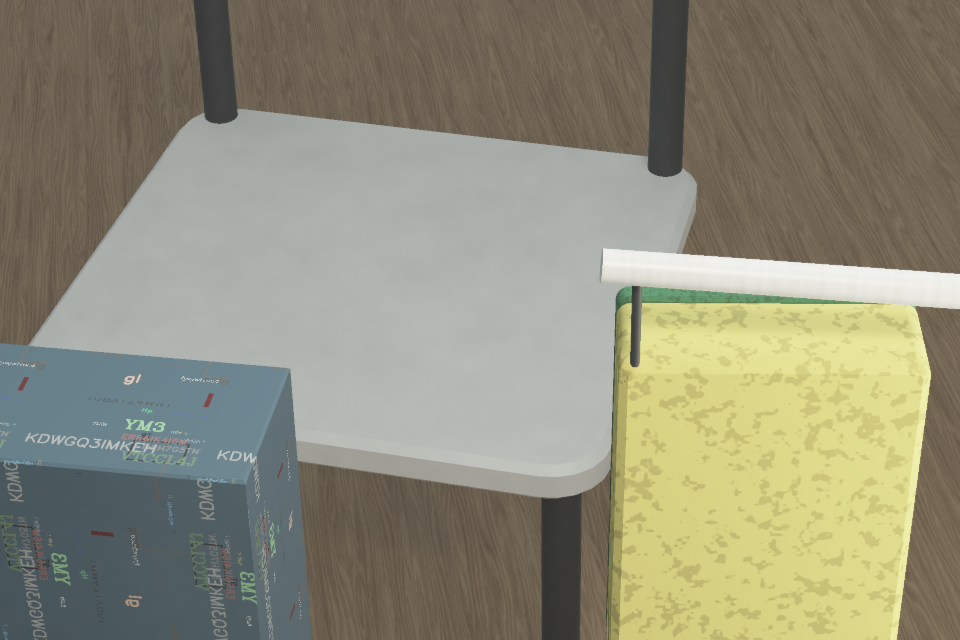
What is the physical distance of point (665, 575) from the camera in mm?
558

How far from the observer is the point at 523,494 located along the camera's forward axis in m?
1.57

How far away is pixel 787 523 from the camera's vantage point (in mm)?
548

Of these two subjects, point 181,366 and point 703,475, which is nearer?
point 703,475

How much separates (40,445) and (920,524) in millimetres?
1678

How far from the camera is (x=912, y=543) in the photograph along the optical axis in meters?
2.18

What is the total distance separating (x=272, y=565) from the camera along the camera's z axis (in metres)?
0.65

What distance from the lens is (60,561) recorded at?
63.6 cm

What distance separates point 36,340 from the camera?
1.68 meters

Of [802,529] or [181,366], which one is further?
[181,366]

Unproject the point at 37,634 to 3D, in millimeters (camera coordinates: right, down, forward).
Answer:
(-126, 89, 654)

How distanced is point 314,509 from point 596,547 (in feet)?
0.91

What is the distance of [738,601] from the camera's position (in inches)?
22.14

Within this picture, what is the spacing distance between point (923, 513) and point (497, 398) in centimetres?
74.0

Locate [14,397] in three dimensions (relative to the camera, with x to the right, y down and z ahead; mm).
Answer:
(-129, 22, 640)

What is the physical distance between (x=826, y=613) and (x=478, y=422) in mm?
1035

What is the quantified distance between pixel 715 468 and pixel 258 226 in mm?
1290

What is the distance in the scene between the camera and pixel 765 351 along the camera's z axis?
52.6 cm

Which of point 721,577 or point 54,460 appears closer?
point 721,577

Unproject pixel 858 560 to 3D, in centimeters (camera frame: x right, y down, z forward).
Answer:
(9.1, 5.8, 55.4)
